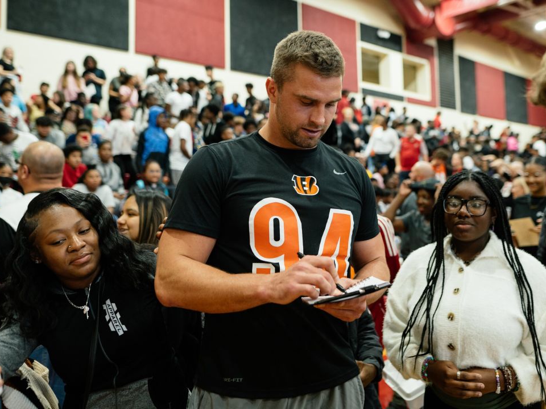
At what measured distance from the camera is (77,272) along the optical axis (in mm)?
1823

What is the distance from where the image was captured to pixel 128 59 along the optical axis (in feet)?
34.3

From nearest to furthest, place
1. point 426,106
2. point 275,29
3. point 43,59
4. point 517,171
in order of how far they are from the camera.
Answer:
1. point 517,171
2. point 43,59
3. point 275,29
4. point 426,106

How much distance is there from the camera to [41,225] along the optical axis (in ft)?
6.01

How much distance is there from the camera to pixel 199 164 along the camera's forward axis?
1439 mm

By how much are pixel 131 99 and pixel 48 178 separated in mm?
6858

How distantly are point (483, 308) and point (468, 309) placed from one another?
0.17 ft

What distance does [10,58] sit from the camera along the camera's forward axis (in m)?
8.16

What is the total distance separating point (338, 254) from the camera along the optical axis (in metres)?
1.53

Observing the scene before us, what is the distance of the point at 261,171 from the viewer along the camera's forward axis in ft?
4.86

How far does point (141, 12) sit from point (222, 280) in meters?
10.4

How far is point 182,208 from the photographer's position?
1.40 meters

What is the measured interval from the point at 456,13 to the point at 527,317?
1509cm

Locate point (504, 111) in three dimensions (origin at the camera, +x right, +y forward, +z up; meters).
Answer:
(8.91, 19.05, 3.58)

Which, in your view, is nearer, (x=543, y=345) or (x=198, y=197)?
(x=198, y=197)

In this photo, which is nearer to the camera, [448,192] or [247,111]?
[448,192]

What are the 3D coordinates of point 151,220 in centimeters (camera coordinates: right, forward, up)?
(-65, 275, -9)

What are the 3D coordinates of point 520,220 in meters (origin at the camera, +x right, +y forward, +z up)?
(1.60, 3.21, -0.10)

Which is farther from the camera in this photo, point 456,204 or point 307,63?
point 456,204

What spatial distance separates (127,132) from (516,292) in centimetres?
666

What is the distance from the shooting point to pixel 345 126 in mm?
9259

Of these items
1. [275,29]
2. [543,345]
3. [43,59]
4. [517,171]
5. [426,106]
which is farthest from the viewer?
[426,106]

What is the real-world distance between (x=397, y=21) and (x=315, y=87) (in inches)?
591
